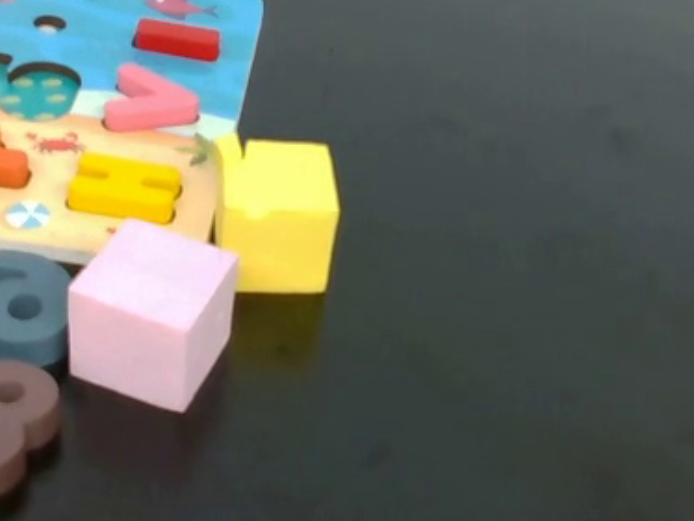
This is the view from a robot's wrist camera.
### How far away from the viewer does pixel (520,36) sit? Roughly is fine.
About 39 centimeters.

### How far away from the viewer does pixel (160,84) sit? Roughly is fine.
About 32 centimeters.

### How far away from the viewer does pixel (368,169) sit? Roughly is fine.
About 32 centimeters.

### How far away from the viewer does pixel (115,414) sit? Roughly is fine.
About 24 centimeters.

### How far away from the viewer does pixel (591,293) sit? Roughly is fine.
About 30 centimeters.

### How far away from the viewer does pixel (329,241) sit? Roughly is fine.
About 27 centimeters.

